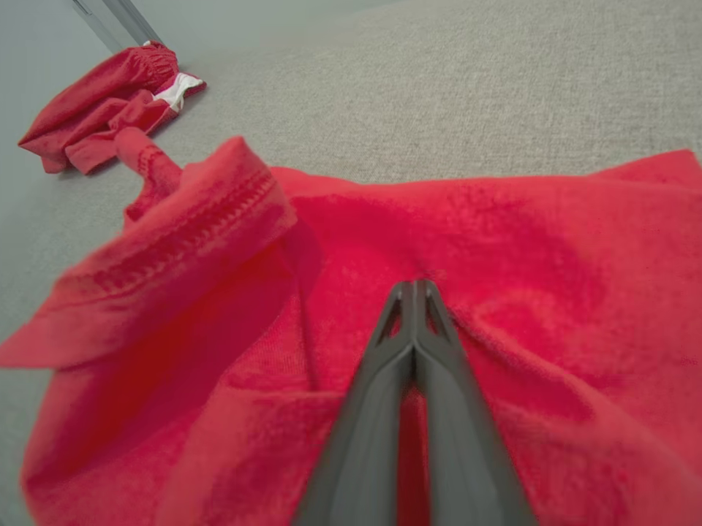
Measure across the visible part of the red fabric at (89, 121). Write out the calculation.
Physical size ≈ 14.2 cm
Edges: (39, 155), (177, 64)
Apparent size = √((177 − 39)² + (155 − 64)²) = 165 px
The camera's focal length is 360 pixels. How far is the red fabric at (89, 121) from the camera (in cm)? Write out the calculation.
Depth = focal length × physical size / apparent size = 360 × 14.2 / 165 = 31.0 cm
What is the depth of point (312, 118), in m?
0.23
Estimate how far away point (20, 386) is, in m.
0.20
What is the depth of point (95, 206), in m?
0.27
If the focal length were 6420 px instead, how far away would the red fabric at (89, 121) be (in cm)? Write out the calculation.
Depth = focal length × physical size / apparent size = 6420 × 14.2 / 165 = 552.5 cm
